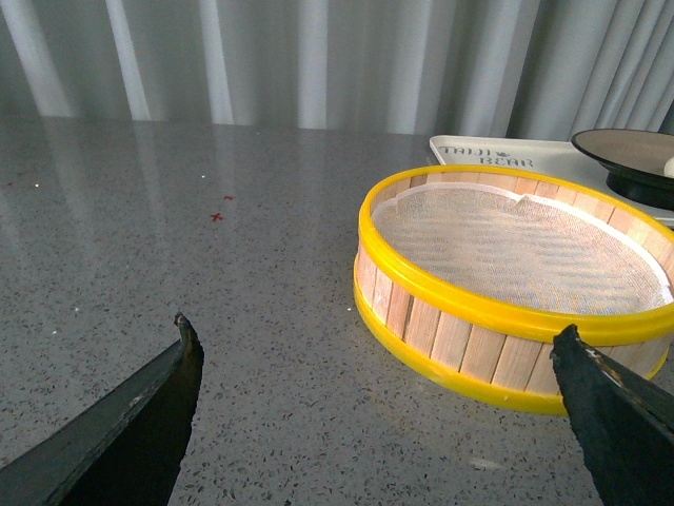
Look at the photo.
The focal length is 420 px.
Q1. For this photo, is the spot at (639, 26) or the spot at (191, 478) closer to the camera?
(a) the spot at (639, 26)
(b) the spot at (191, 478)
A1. (b) the spot at (191, 478)

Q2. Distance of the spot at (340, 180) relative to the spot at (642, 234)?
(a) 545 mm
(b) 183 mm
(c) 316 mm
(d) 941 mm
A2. (c) 316 mm

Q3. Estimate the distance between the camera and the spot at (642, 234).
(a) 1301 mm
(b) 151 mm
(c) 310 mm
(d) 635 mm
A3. (c) 310 mm

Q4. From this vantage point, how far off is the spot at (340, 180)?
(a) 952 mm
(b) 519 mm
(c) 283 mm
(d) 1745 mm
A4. (b) 519 mm

